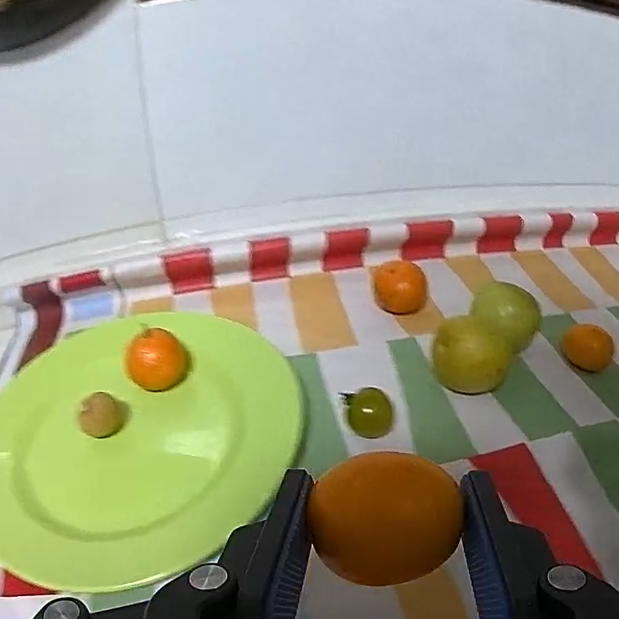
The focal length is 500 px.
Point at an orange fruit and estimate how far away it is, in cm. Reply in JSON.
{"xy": [384, 514], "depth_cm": 10.0}
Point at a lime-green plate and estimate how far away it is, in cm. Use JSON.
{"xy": [79, 514], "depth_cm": 22.7}
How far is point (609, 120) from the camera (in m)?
0.441
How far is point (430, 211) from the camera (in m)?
0.448
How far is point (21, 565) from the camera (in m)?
0.182
